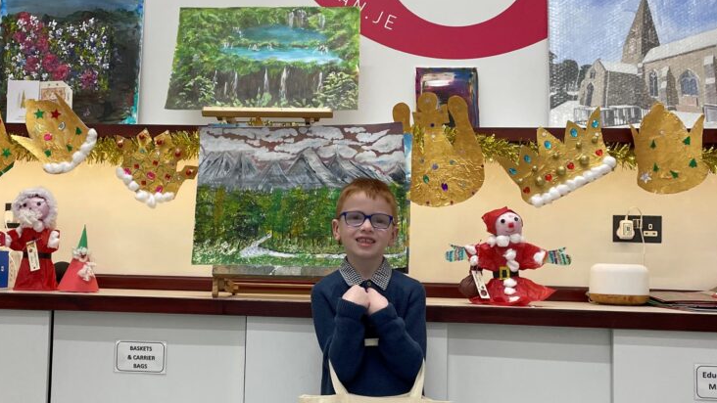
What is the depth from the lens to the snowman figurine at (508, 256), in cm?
207.0
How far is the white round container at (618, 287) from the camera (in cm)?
211.9
